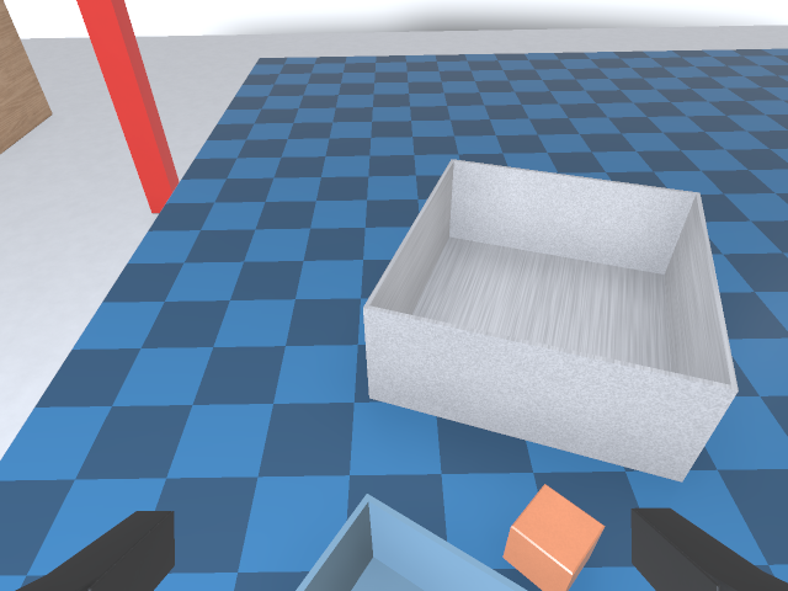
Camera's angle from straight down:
50°
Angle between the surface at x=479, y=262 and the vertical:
90°
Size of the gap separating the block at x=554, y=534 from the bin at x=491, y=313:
4 centimeters
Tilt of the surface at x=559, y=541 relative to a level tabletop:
0°
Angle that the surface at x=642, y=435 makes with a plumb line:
0°
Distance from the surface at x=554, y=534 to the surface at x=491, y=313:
15 centimeters
